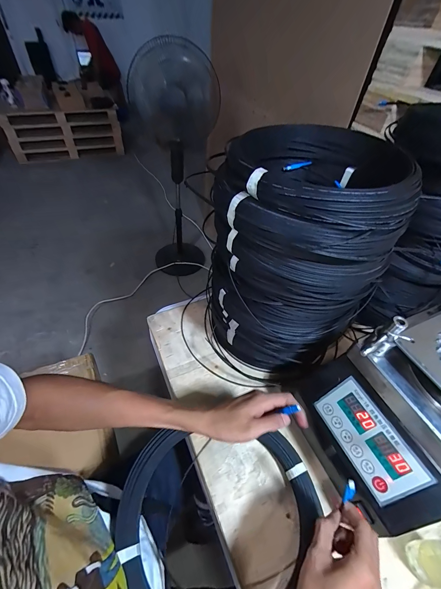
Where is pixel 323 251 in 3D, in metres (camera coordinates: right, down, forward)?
(0.132, -0.055, 0.337)

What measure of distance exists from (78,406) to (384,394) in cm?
43.3

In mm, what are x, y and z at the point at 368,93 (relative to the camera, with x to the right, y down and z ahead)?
(476, -646, 849)

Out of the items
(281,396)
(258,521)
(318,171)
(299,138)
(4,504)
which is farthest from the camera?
(318,171)

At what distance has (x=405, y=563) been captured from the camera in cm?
41.4

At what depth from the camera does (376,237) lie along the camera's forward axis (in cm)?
33.5

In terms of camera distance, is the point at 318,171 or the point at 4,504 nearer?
the point at 4,504

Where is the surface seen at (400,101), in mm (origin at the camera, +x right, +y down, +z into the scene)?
(522, -558, 764)

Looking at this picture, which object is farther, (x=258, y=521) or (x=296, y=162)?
(x=296, y=162)

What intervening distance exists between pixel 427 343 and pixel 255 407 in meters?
0.253

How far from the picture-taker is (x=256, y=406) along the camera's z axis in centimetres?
37.4

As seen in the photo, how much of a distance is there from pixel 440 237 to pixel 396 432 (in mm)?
383

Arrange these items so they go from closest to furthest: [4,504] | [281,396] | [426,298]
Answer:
[4,504] < [281,396] < [426,298]

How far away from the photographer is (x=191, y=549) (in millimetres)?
1066

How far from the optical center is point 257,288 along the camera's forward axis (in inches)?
17.36

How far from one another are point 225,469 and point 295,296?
0.339 meters

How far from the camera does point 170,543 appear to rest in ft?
3.005

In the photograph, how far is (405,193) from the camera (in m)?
0.335

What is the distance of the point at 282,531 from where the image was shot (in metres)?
0.426

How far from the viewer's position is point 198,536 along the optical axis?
0.908m

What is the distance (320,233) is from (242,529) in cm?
47.8

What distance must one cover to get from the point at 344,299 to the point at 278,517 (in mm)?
375
